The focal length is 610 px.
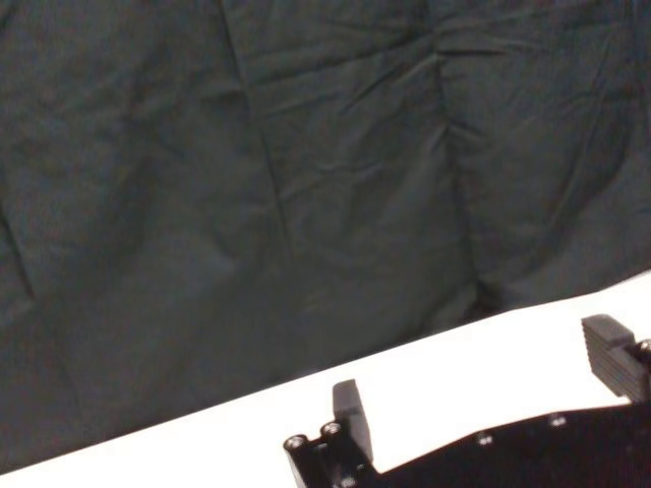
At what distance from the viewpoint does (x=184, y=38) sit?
0.46m

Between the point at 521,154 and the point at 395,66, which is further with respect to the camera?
the point at 521,154

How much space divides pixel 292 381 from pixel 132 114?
0.881 ft

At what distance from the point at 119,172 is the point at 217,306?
13.5 cm

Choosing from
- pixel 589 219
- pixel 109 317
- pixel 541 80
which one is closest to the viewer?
pixel 109 317

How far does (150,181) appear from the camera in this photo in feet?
1.57

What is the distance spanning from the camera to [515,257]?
1.922 ft

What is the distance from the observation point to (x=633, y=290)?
57.1 cm

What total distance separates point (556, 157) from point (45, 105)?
424mm

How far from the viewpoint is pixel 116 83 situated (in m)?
0.46

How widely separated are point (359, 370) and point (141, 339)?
19.0cm

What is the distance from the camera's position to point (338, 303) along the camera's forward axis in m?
0.55

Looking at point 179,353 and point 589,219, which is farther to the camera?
point 589,219

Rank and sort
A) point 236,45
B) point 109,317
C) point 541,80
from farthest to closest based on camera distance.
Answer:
point 541,80
point 109,317
point 236,45

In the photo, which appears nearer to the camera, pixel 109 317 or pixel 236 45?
pixel 236 45

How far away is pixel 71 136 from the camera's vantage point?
0.46 m

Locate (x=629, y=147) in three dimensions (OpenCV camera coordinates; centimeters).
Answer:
(27.0, -9.8, 56.3)

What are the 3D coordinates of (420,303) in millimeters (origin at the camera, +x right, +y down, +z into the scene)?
(84, 46, 584)

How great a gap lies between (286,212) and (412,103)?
146 millimetres

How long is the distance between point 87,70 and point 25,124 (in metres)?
0.06

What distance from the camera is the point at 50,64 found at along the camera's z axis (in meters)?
0.44

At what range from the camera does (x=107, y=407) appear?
20.52 inches

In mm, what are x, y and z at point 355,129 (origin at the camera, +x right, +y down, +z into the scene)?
(19, -106, 514)
